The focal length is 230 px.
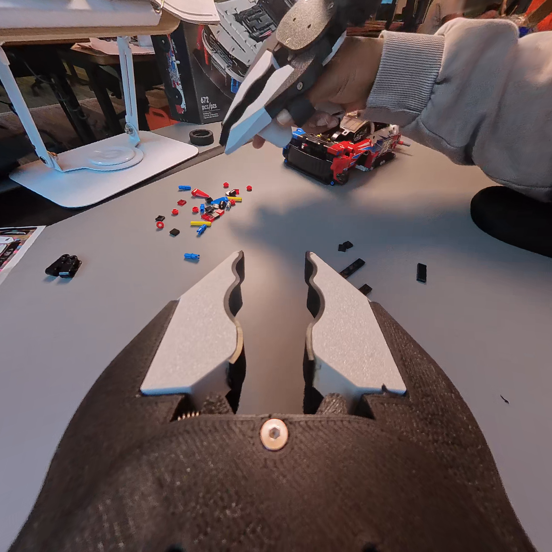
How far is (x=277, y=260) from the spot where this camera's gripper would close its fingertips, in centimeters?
8.8

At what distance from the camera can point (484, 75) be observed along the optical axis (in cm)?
22.2

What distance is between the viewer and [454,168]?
40.9 cm

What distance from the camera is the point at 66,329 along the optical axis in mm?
181

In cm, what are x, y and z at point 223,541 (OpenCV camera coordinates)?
(-0.8, 4.3, 3.7)

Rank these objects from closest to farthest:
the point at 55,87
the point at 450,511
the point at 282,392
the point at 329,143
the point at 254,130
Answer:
the point at 450,511
the point at 282,392
the point at 254,130
the point at 329,143
the point at 55,87

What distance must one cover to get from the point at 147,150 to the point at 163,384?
445mm

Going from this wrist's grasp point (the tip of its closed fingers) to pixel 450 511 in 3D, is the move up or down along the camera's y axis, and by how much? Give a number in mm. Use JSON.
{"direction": "down", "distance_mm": 55}

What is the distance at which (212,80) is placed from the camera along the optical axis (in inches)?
17.85

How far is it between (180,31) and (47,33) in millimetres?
254

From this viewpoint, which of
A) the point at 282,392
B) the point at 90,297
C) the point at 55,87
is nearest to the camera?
the point at 282,392

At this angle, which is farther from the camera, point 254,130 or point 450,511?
point 254,130

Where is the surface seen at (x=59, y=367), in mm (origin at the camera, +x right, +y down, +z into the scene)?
(-151, 64, 162)

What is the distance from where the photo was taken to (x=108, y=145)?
0.390 meters

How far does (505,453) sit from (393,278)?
142mm

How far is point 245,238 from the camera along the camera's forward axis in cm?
26.1

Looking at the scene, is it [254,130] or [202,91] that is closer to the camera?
[254,130]

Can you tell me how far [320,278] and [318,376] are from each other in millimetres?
47

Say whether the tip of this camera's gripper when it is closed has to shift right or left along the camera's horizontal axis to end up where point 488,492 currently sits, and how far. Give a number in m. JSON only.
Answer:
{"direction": "right", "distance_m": 0.042}

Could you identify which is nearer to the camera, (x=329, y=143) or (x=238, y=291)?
(x=238, y=291)

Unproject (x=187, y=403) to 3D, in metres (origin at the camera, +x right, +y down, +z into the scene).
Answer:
(-0.024, 0.034, 0.062)

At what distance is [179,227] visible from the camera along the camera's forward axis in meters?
0.269

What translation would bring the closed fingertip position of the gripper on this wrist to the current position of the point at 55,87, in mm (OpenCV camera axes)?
(-1155, -975, 1063)

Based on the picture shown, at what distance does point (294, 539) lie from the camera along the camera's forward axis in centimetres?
3.8

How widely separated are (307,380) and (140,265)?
188 millimetres

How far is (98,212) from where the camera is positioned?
0.279 m

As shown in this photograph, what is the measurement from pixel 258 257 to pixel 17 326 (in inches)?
7.91
